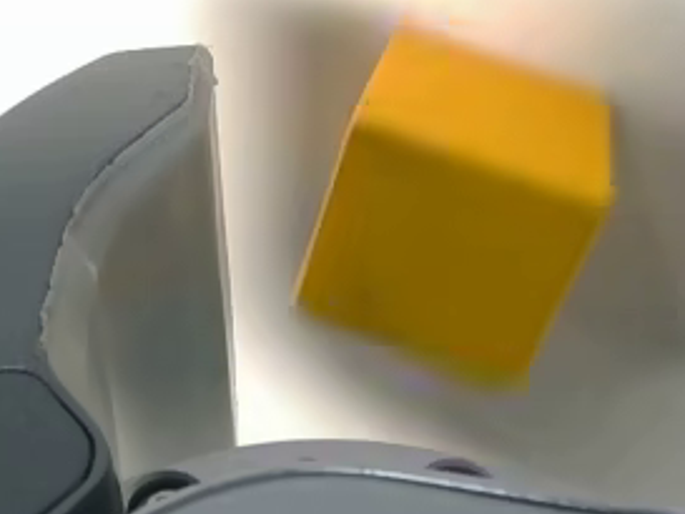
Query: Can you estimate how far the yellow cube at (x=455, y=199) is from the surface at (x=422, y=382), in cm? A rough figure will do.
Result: approximately 8 cm
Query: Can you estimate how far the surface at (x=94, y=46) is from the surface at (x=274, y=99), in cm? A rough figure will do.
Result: approximately 4 cm
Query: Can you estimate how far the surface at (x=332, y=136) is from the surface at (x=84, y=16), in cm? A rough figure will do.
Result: approximately 6 cm
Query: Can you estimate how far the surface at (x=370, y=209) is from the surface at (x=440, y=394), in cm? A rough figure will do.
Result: approximately 8 cm
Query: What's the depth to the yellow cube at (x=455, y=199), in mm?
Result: approximately 153 mm
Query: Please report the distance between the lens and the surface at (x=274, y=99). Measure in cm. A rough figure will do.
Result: approximately 19 cm
